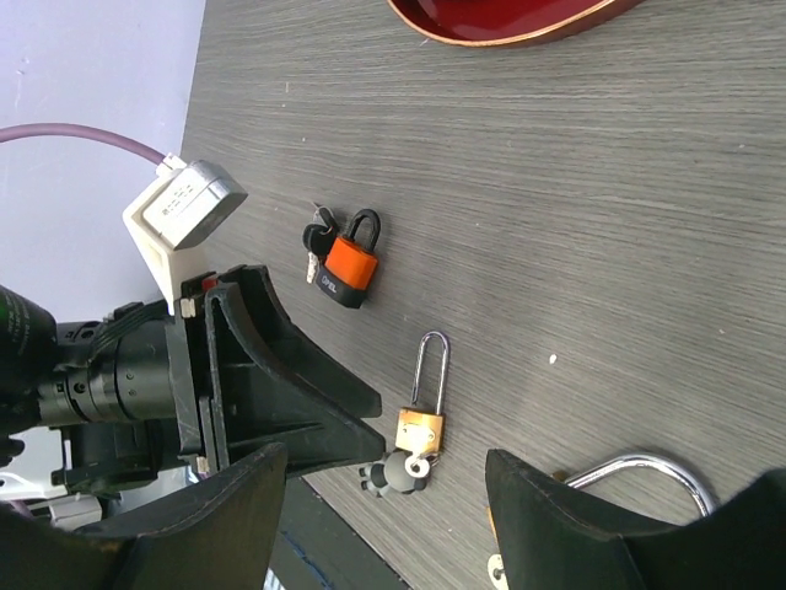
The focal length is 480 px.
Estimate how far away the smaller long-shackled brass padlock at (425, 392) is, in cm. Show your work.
Real size ≈ 10.2 cm
Edge pixels: (414, 476), (434, 331)
Apparent size = √((434 - 414)² + (476 - 331)²) = 146 px
Depth = focal length · real size / apparent size = 480 · 10.2 / 146 = 33.5 cm
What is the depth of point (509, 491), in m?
0.107
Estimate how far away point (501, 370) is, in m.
0.292
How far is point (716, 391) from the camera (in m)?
0.213
